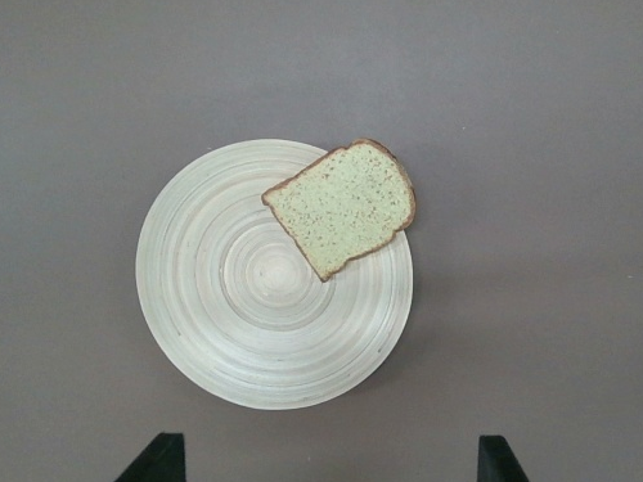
1. Are the gripper fingertips closer than 900 millimeters to the plate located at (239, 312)? (Y/N)
Y
2. Are the gripper fingertips closer than 800 millimeters to the bread located at (349, 203)? (Y/N)
Y
